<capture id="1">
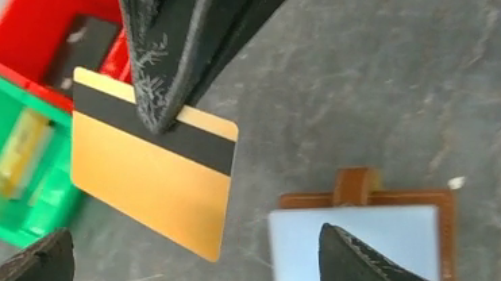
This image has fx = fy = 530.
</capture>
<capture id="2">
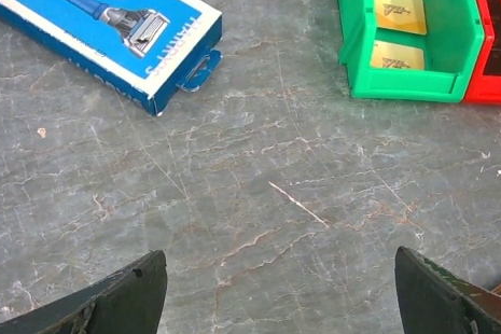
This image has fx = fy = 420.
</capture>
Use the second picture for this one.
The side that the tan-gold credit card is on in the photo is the right.
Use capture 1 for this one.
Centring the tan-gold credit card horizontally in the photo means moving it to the right.
